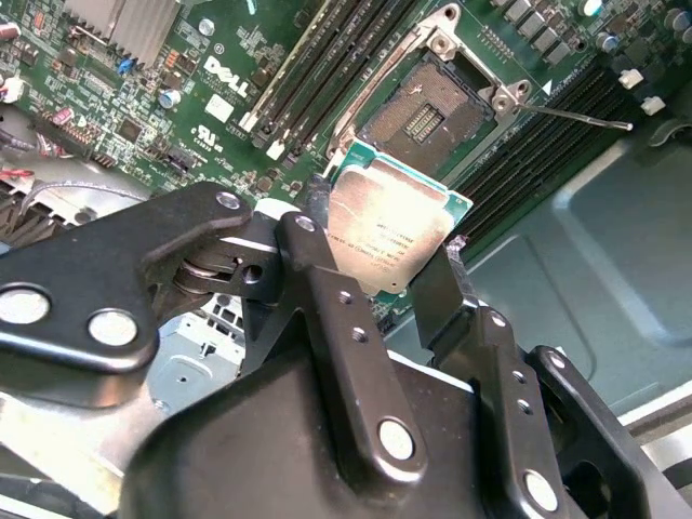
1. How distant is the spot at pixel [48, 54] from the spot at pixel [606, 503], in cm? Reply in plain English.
A string stretched from the spot at pixel [606, 503] to the spot at pixel [48, 54] would measure 30.4 cm.
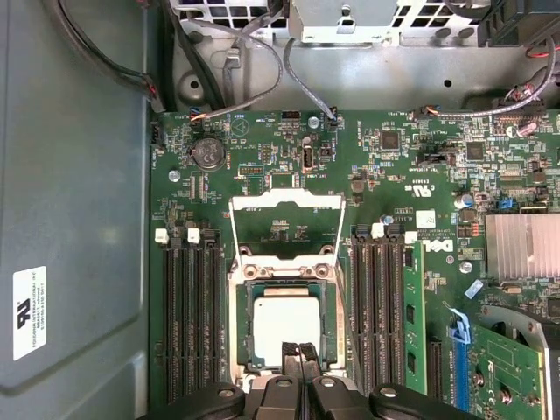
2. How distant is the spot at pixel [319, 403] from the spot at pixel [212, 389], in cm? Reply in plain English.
A string stretched from the spot at pixel [212, 389] to the spot at pixel [319, 403] would measure 3.1 cm.
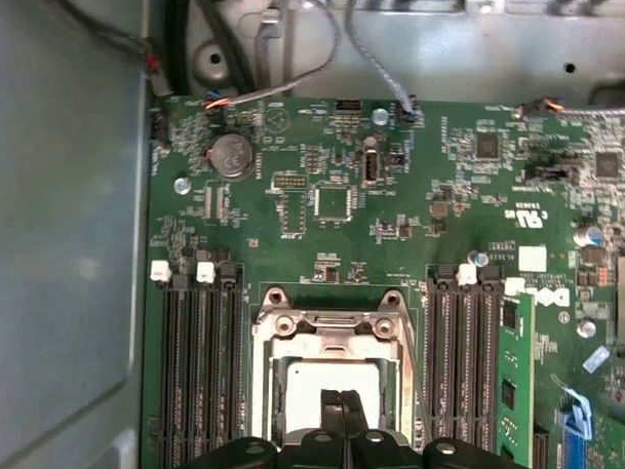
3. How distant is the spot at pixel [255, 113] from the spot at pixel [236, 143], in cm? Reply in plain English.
A string stretched from the spot at pixel [236, 143] to the spot at pixel [255, 113] would measure 1.9 cm.
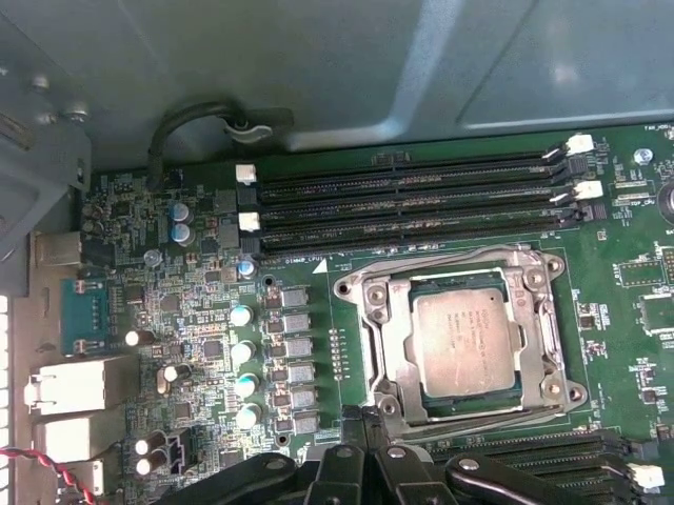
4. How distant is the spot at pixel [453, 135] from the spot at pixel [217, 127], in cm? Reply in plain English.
A string stretched from the spot at pixel [217, 127] to the spot at pixel [453, 135] would measure 10.5 cm.
